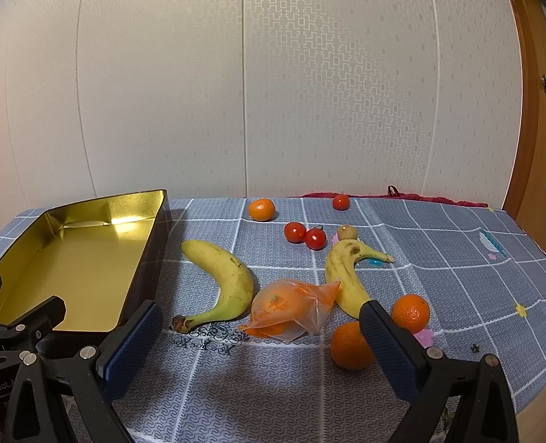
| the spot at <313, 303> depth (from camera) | 7.1 inches |
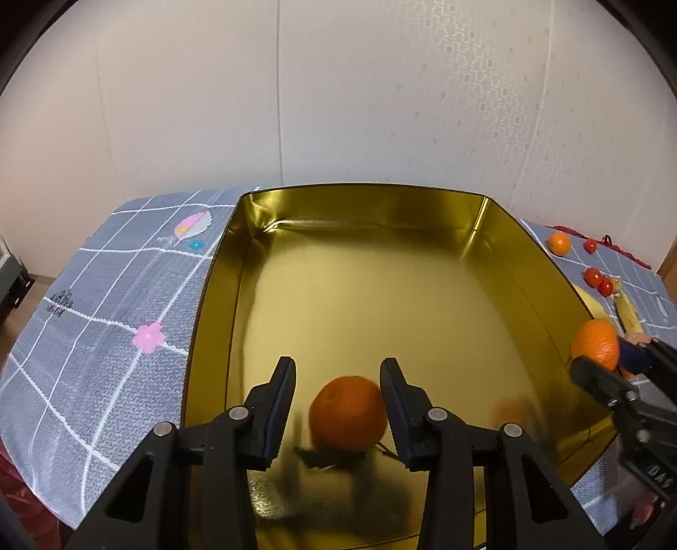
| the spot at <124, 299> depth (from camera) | 7.6 inches |
